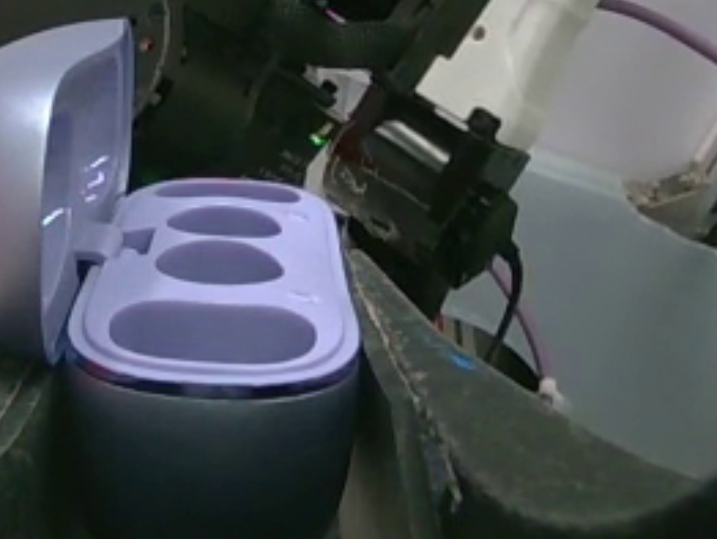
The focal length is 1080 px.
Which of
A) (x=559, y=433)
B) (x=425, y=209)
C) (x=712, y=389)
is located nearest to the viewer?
(x=559, y=433)

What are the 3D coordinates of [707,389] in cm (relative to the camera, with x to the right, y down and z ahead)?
(20.1, 6.8, 66.4)

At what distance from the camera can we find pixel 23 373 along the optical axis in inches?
3.81

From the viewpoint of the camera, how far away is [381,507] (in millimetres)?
98

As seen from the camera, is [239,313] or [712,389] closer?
[239,313]

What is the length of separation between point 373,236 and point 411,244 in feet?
0.075

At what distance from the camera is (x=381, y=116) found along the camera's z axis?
483mm

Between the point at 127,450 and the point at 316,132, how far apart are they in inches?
9.31

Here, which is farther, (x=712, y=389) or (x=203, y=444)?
(x=712, y=389)

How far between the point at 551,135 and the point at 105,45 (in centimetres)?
74.5

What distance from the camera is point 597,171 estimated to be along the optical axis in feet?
2.752

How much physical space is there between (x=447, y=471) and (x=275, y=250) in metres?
0.044

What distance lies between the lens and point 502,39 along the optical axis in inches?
18.17

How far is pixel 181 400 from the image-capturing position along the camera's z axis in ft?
0.290

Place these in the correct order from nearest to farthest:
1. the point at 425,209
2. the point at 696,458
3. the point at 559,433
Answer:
the point at 559,433 → the point at 425,209 → the point at 696,458

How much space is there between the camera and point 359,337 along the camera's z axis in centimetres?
10.2

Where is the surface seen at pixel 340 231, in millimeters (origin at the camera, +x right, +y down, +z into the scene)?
(-2, -5, 137)

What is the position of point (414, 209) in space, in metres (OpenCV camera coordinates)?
(0.024, -0.027, 0.481)

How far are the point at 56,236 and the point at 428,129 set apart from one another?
15.29 inches

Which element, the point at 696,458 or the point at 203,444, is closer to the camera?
the point at 203,444

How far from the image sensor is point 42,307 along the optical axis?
0.302ft

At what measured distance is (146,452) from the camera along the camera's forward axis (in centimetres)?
9.1

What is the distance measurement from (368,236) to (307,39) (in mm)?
226
